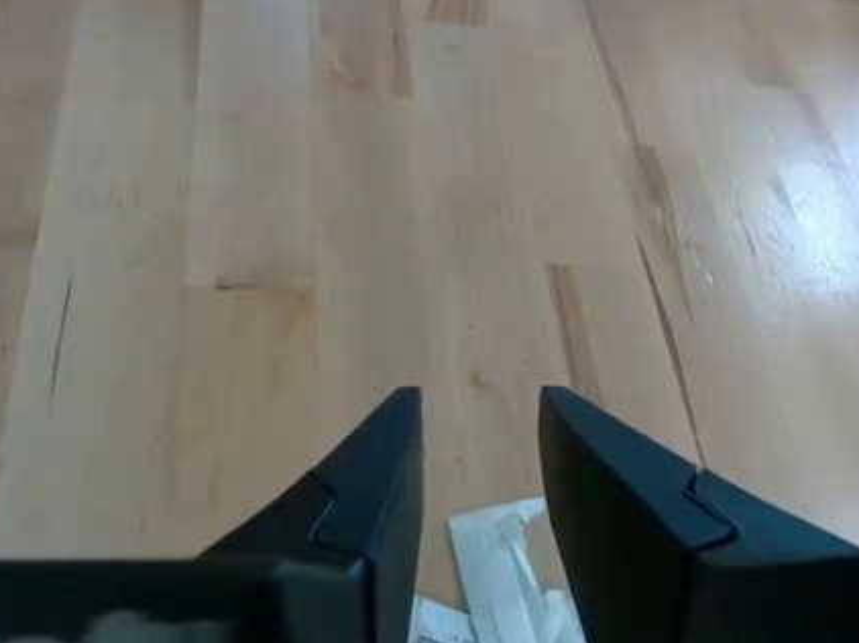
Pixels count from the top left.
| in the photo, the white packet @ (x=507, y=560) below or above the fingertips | below |
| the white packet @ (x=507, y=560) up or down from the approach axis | down |
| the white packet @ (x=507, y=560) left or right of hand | right |
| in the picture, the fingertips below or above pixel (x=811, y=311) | below |
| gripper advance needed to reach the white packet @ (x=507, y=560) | 2.5 inches |
